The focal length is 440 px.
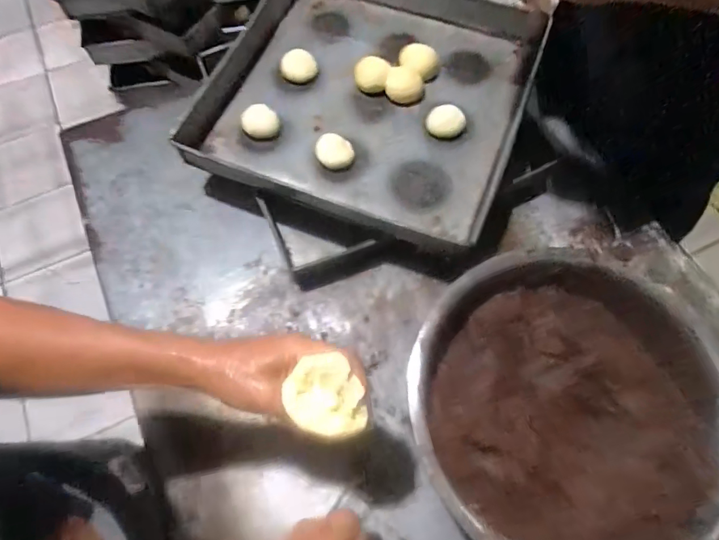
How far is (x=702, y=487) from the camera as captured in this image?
0.461 m

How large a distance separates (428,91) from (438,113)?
0.204 ft

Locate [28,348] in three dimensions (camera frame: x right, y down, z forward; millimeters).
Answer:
(-264, 63, 355)

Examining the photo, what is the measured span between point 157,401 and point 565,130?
2.569 feet

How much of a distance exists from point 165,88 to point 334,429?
109.6 cm

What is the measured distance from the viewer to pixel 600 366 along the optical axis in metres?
0.506

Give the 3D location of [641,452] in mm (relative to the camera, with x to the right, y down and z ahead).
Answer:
(307, 198, 484)

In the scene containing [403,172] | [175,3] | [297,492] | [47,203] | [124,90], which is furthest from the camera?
[47,203]

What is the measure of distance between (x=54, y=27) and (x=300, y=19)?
159.7 cm

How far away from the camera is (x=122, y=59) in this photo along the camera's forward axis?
1.075 metres

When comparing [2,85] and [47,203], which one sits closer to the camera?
[47,203]

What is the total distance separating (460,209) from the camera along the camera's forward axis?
64.9cm

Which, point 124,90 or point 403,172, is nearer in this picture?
point 403,172

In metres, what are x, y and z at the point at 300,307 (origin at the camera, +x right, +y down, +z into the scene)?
(-0.089, 0.057, 0.668)

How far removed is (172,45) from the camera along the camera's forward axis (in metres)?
1.014

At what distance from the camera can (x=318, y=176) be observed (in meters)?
0.687

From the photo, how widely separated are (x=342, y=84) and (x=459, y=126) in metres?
0.216

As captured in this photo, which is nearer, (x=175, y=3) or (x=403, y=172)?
(x=403, y=172)

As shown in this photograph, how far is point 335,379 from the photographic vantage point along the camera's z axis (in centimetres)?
36.8

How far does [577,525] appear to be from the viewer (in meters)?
0.450

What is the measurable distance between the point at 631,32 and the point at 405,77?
0.338m

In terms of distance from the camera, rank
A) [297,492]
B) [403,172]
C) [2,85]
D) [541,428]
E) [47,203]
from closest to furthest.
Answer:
[541,428]
[297,492]
[403,172]
[47,203]
[2,85]

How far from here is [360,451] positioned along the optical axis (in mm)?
585
